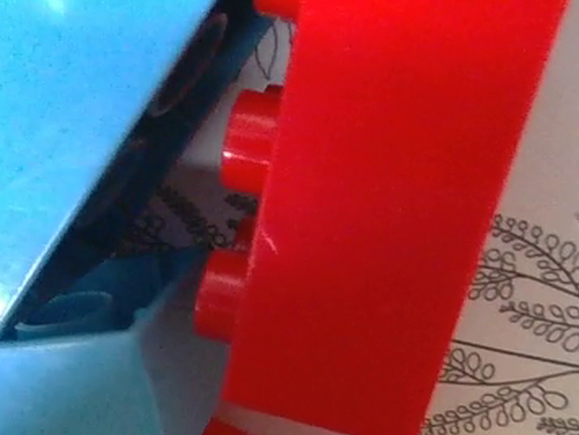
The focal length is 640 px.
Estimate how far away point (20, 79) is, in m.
0.055
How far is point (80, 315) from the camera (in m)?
0.071
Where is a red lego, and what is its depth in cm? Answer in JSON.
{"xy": [426, 10], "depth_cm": 4.7}
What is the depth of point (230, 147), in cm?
5.6
